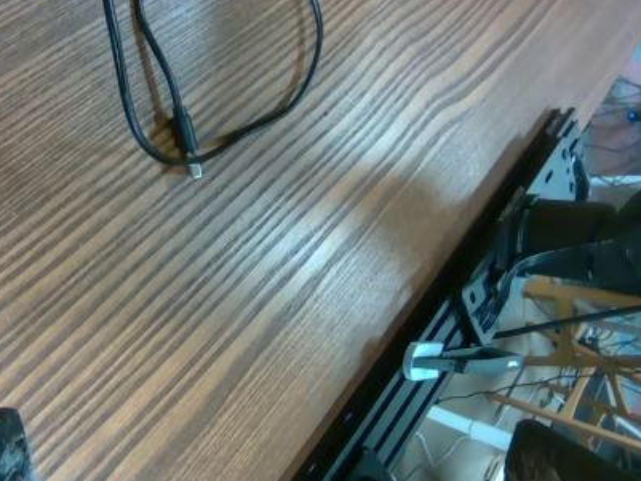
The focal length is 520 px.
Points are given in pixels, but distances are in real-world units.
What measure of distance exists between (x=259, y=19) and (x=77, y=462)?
233mm

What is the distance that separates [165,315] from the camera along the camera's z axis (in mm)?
247

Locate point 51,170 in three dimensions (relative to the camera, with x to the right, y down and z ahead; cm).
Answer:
(-11.0, -2.9, 20.3)

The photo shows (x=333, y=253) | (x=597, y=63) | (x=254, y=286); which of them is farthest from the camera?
(x=597, y=63)

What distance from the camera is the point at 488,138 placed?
441 mm

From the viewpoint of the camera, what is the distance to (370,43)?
1.077 feet

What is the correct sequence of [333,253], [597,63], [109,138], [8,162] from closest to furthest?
[8,162]
[109,138]
[333,253]
[597,63]

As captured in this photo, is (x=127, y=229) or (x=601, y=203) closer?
(x=127, y=229)

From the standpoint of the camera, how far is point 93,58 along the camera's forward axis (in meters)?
0.211

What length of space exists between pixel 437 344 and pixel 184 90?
0.244 metres

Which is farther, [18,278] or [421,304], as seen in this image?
[421,304]

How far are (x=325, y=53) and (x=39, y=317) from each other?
0.208m

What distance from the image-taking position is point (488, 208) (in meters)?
0.455

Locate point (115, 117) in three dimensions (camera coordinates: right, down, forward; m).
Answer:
(-0.089, -0.053, 0.220)

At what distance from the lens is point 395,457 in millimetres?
368

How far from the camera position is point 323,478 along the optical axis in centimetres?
31.7

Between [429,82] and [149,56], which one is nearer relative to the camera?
[149,56]

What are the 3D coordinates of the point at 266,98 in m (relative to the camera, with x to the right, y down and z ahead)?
(-0.029, -0.075, 0.276)

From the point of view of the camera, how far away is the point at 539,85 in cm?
49.6

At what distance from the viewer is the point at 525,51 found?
469 mm

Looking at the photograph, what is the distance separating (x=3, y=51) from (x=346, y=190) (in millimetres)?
199

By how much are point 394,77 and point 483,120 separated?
12.0 cm

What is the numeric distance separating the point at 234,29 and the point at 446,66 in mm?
188
